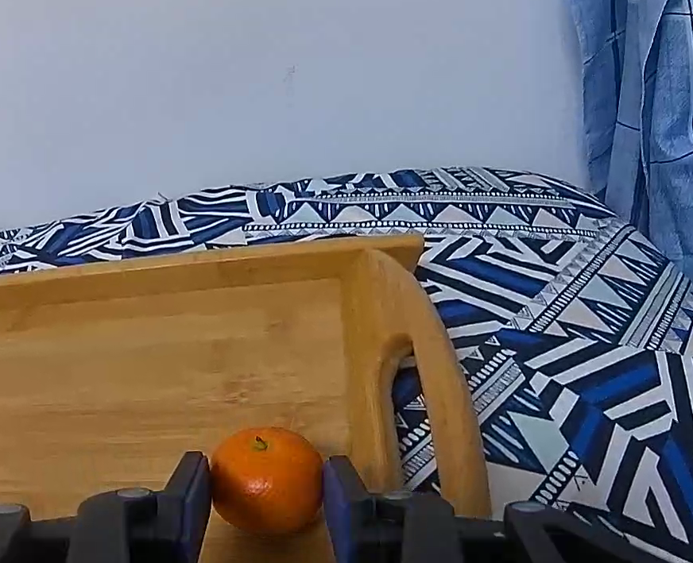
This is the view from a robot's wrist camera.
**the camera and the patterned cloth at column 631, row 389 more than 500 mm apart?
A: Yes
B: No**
B: No

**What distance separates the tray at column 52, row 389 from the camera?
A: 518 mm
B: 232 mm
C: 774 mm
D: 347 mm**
B: 232 mm

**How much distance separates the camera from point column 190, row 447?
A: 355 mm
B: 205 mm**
B: 205 mm

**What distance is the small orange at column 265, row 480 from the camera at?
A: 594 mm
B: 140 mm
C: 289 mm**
B: 140 mm

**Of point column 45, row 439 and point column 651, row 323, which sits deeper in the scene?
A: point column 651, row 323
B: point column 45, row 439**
A: point column 651, row 323

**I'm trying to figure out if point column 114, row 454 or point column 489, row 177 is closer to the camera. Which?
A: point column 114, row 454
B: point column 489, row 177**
A: point column 114, row 454

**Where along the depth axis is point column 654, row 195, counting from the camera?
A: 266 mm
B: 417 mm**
B: 417 mm

